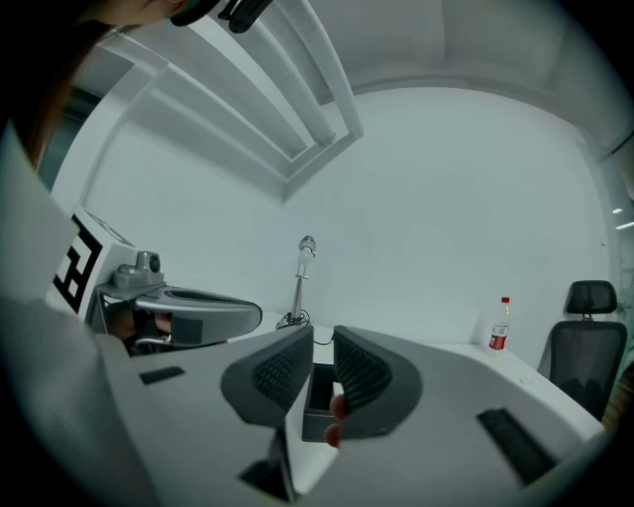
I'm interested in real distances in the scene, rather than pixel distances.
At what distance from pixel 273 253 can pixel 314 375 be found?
73.3cm

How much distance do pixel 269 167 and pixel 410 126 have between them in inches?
34.87

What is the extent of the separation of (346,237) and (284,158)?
2.397 feet

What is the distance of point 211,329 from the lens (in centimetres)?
9.0

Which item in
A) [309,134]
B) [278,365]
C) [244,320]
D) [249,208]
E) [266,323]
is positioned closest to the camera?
[278,365]

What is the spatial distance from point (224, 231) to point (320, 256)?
1.616ft

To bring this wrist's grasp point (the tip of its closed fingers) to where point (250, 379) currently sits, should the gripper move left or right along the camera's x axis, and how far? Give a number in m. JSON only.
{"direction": "left", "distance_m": 0.018}

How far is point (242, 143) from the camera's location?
25.84 inches

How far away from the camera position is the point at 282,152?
36.14 inches

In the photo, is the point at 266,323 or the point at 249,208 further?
the point at 249,208

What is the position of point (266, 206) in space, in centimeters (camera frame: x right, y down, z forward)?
(-31.1, -27.1, 83.9)

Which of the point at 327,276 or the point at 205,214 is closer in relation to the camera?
the point at 205,214

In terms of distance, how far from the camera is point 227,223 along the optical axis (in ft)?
2.088

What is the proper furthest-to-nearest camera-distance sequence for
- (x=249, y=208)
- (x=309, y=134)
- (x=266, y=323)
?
(x=309, y=134) > (x=249, y=208) > (x=266, y=323)

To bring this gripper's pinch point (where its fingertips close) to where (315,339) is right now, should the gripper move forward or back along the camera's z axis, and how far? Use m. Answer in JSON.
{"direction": "forward", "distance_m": 0.459}

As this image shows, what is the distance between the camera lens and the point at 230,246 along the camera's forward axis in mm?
652

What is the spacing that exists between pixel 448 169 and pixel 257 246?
3.495ft

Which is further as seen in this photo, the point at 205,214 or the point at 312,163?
the point at 312,163

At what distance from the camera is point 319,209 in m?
0.825

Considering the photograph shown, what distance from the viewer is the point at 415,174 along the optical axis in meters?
0.610

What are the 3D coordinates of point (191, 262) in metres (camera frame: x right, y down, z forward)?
(-0.518, 0.044, 0.498)

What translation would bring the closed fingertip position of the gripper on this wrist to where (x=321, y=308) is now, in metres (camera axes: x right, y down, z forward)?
(0.017, 0.241, 0.642)

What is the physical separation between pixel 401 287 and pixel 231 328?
0.658 m

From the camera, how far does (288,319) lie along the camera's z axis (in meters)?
0.646

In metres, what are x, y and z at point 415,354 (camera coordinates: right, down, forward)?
(0.051, 0.055, 0.062)

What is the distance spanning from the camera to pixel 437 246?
0.543 m

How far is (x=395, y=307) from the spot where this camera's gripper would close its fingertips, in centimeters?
62.4
